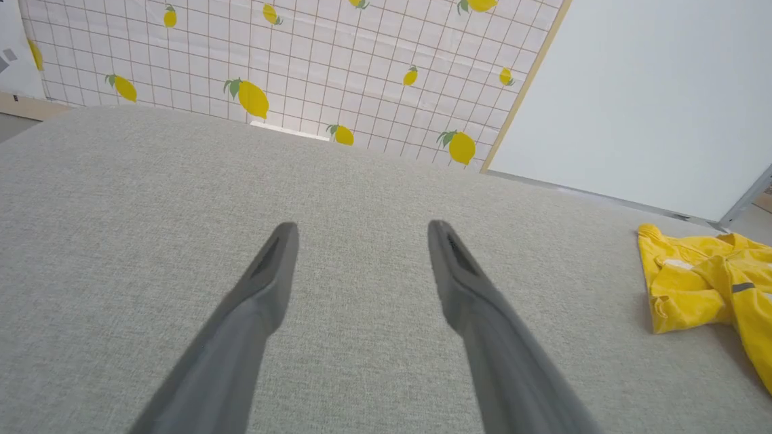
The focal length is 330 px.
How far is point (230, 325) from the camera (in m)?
0.073
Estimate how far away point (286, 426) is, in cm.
15.1
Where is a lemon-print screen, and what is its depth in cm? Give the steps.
Location: (297, 50)
Edges: (43, 73), (528, 73)
Size in the image = 528 - 43 = 485 px
True size ≈ 125.5 cm
Depth = focal length × true size / size in the image = 330 × 125.5 / 485 = 85.4 cm
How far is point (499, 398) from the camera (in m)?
0.058
